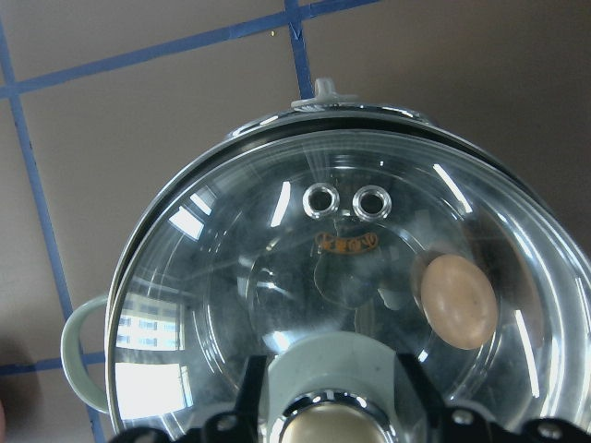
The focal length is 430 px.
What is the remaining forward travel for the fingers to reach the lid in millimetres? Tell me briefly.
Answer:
About 89 mm, forward only.
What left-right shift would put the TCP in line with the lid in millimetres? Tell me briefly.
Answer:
88 mm right to line up with the lid.
